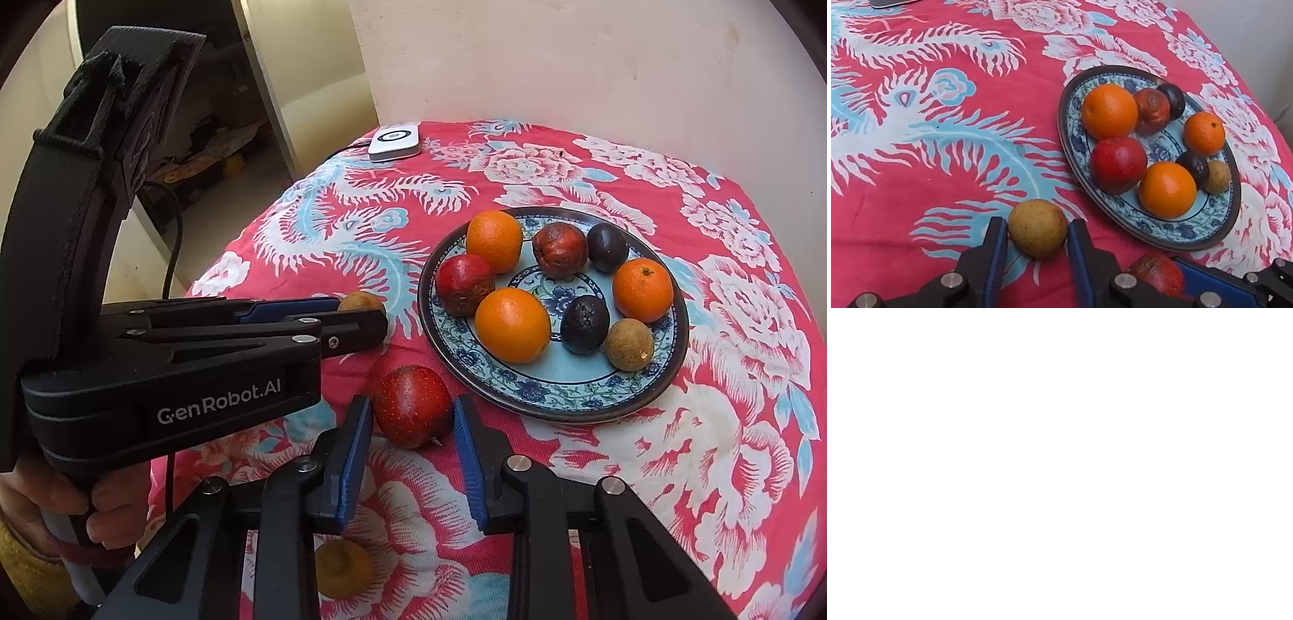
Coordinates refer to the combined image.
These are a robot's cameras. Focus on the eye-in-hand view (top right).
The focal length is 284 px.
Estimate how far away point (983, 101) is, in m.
0.178
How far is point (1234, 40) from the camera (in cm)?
48.9
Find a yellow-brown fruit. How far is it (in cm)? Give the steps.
Position in the image: (1037, 227)
Endpoints: (1027, 256), (1046, 200)
Span in pixels = sqrt((1046 - 1027)^2 + (256 - 200)^2) = 59 px
Physical span: about 2.6 cm
Depth = focal length * physical span / span in pixels = 284 * 2.6 / 59 = 12.5 cm
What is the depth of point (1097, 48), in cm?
25.4
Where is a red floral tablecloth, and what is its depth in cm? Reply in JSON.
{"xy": [871, 162], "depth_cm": 13.4}
